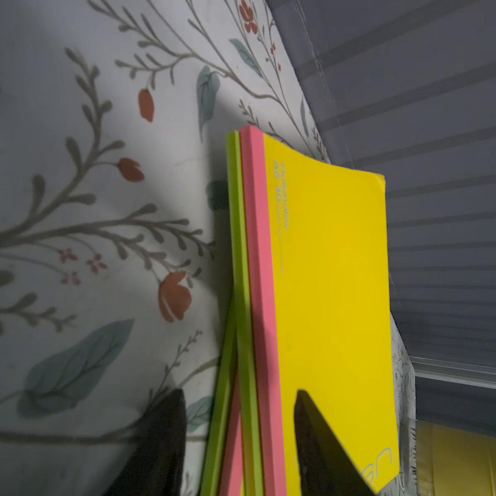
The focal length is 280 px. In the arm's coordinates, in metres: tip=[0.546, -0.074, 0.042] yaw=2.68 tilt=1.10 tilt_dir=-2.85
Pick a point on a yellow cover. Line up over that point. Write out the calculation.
Yellow cover: pixel (328, 226)
Where the gripper would land: (198, 395)
Offset right in the picture ≈ 0.067 m
Offset up in the picture ≈ 0.071 m
Picture right, in the arm's axes = (cos(yaw), sin(yaw)) = (cos(2.68), sin(2.68)) = (-0.895, 0.445)
Picture up, in the arm's axes = (-sin(yaw), cos(yaw)) = (-0.445, -0.895)
Move = offset right * picture right + offset up * picture up = 0.067 * (-0.895, 0.445) + 0.071 * (-0.445, -0.895) = (-0.092, -0.034) m
New position = tip + move = (0.546, -0.074) + (-0.092, -0.034) = (0.454, -0.108) m
Distance to move = sqrt((-0.092)^2 + (-0.034)^2) = 0.098 m
Lined up to begin with (within 0.02 m)? 0.098 >= 0.02, so no
